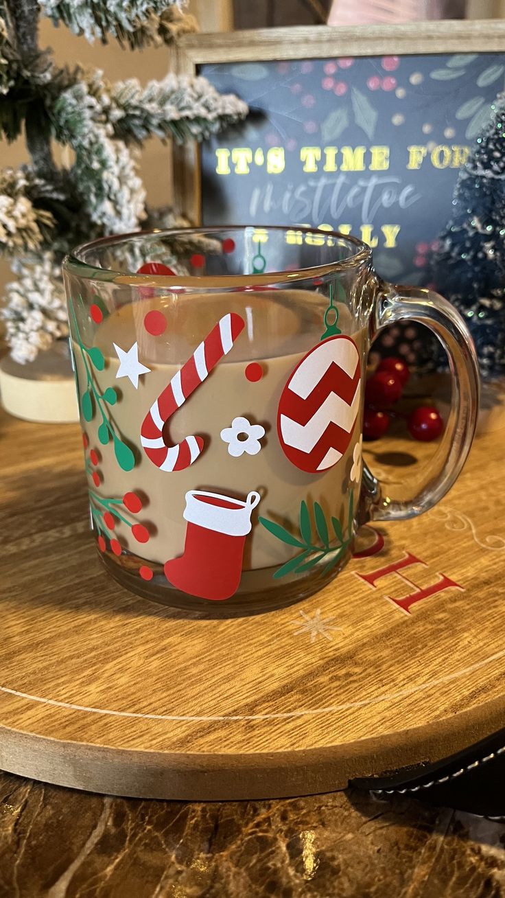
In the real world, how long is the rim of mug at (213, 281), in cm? 8.0 centimetres
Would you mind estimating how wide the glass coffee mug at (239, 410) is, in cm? 10.5 centimetres
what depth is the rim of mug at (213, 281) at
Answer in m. 0.277 metres
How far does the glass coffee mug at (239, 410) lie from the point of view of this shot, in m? 0.282 metres
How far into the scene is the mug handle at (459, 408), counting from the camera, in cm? 32.6 centimetres
